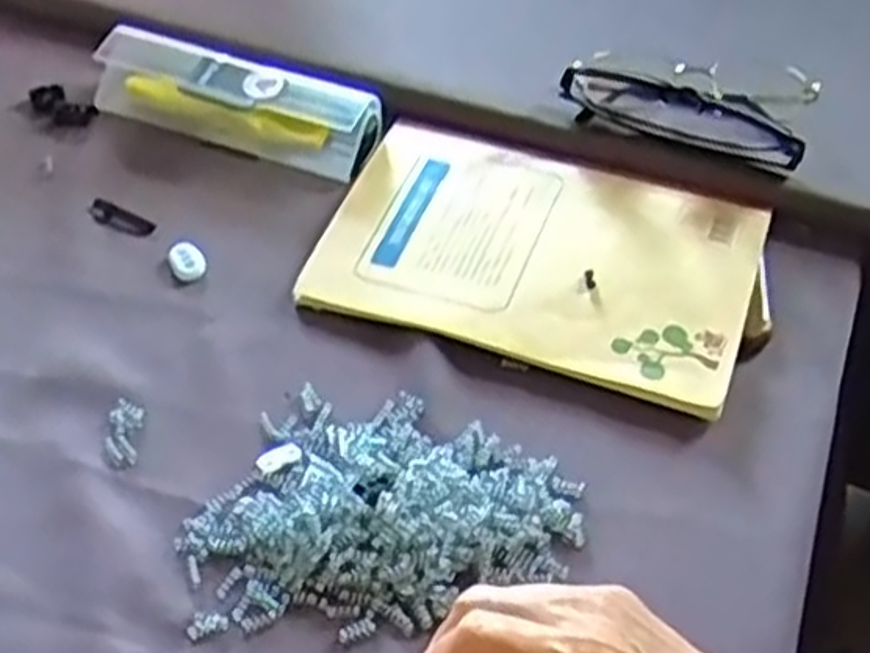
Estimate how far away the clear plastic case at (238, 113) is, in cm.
57.0
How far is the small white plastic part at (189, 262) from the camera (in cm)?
51.4
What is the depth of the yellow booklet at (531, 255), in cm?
52.0
